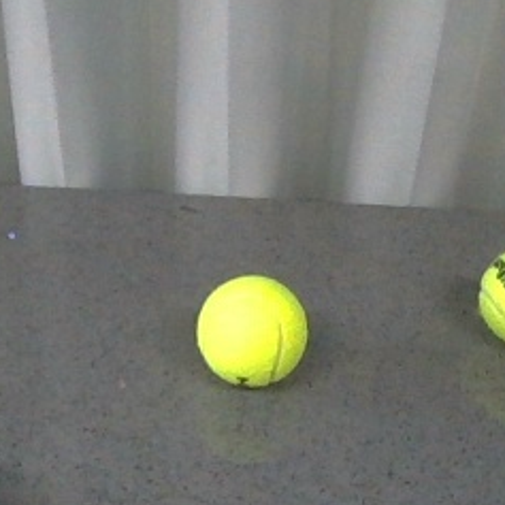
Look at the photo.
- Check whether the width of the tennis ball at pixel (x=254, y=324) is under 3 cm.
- No
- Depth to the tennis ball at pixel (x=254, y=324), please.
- Approximately 19.6 in
